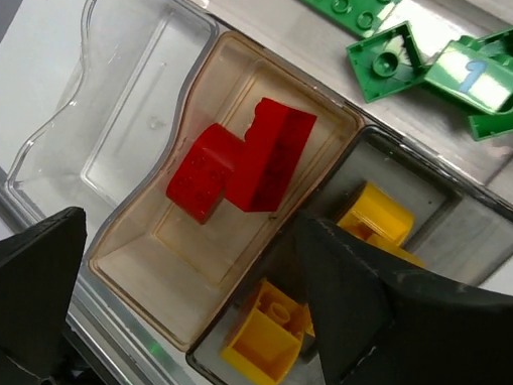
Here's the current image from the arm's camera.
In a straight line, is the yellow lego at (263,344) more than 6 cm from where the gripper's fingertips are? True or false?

True.

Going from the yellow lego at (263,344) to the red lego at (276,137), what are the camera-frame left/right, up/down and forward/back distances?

Right 0.8 cm, up 11.1 cm, forward 0.9 cm.

